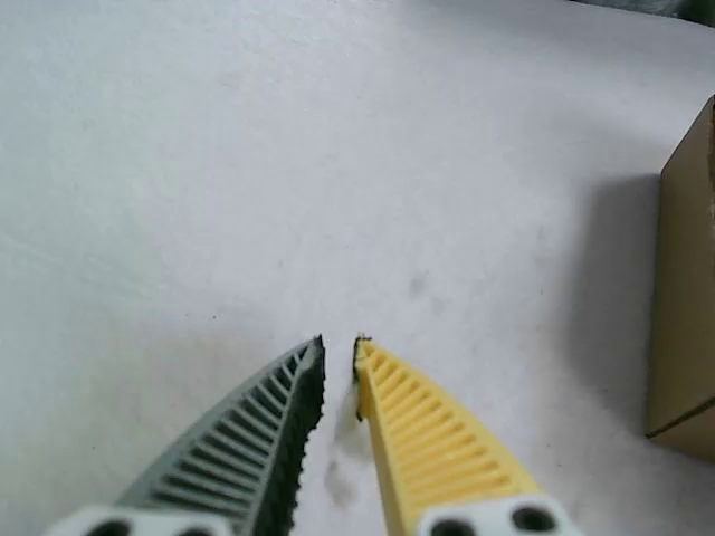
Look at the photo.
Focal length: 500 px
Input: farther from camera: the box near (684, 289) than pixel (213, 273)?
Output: No
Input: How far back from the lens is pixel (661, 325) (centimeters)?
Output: 20.1
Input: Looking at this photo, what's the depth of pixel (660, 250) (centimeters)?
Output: 22.5
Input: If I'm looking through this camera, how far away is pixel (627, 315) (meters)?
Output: 0.216
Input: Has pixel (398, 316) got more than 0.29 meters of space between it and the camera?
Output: No
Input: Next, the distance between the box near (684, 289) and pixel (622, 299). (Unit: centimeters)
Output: 3.3
